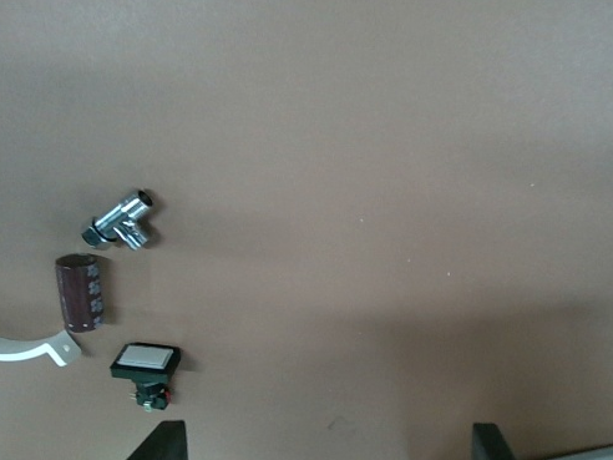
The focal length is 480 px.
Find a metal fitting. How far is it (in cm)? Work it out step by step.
Pixel: (118, 225)
Edge pixels: (93, 247), (149, 211)
Size in the image = sqrt((149 - 93)**2 + (247 - 211)**2) = 67 px
Real size ~ 5.2 cm
Depth = focal length * real size / size in the image = 480 * 5.2 / 67 = 37.3 cm
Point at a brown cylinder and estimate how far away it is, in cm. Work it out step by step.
Pixel: (76, 268)
Edge pixels: (75, 253), (85, 330)
Size in the image = sqrt((85 - 75)**2 + (330 - 253)**2) = 78 px
Real size ~ 6.4 cm
Depth = focal length * real size / size in the image = 480 * 6.4 / 78 = 39.4 cm
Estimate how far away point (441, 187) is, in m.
0.375
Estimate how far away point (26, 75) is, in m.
0.352
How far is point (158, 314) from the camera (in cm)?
42.3
